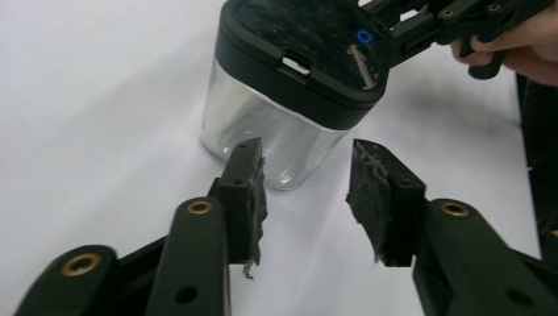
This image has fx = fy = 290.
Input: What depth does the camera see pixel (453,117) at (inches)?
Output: 11.4 inches, roughly.
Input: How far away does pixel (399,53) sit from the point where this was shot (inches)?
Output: It's 7.2 inches away.
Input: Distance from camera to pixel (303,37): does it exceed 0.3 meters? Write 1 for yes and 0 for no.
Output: 0
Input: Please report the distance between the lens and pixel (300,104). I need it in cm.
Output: Pixel (300,104) sits about 11.5 centimeters away.
